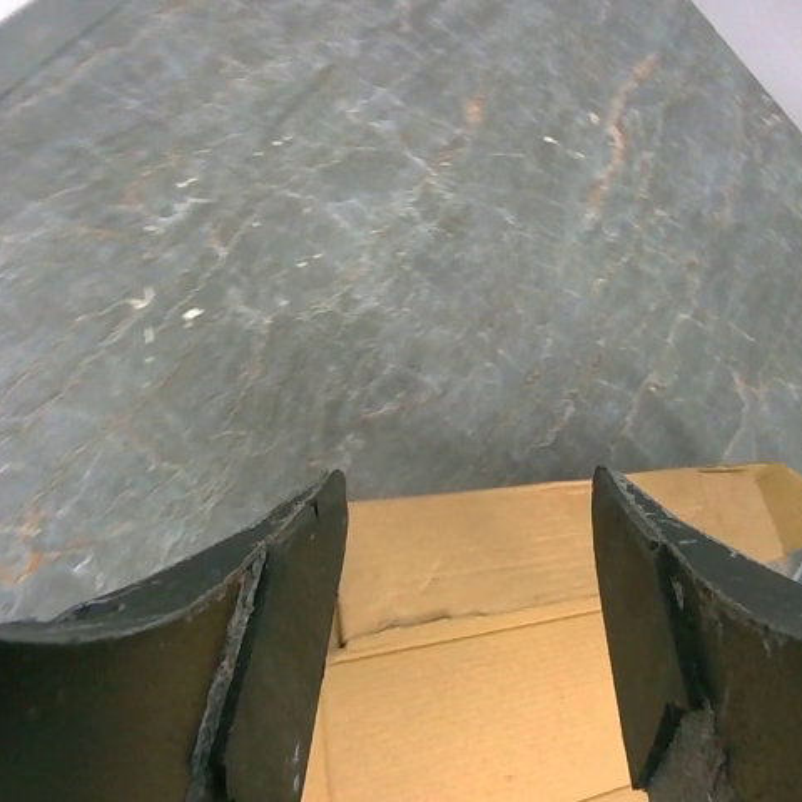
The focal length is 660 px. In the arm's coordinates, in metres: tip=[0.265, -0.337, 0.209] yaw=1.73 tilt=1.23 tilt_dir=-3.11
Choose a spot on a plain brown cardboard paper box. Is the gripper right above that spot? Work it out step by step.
Plain brown cardboard paper box: at (468, 689)
Going straight down, the gripper lands at: (374, 544)
Offset right in the image ≈ 0.069 m
Offset up in the image ≈ -0.058 m
Image right, in the arm's axes = (cos(yaw), sin(yaw)) = (cos(1.73), sin(1.73)) = (-0.159, 0.987)
Image up, in the arm's axes = (-sin(yaw), cos(yaw)) = (-0.987, -0.159)
Move = offset right * image right + offset up * image up = 0.069 * (-0.159, 0.987) + (-0.058) * (-0.987, -0.159) = (0.046, 0.077) m
Goal = tip + move = (0.265, -0.337) + (0.046, 0.077) = (0.311, -0.260) m
Length of the move = sqrt(0.046^2 + 0.077^2) = 0.090 m
Lined up (within 0.02 m)? 0.090 >= 0.02, so no
